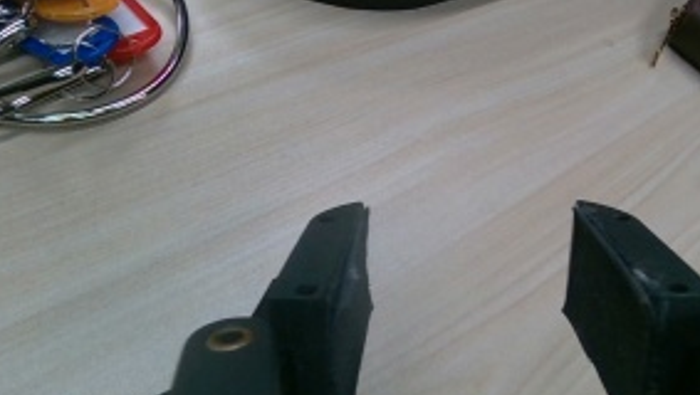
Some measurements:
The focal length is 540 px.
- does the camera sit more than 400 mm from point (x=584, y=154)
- nope
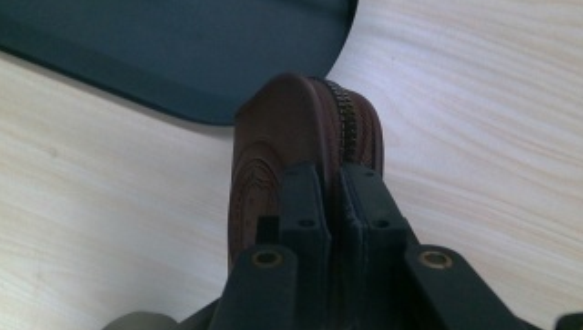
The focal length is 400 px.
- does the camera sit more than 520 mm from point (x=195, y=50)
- nope
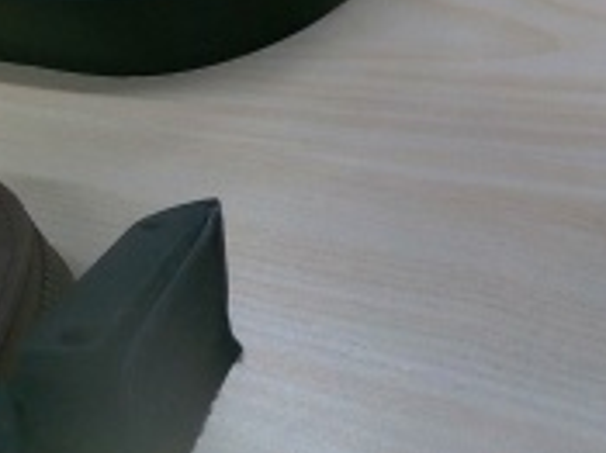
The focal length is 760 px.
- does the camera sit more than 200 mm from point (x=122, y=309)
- nope
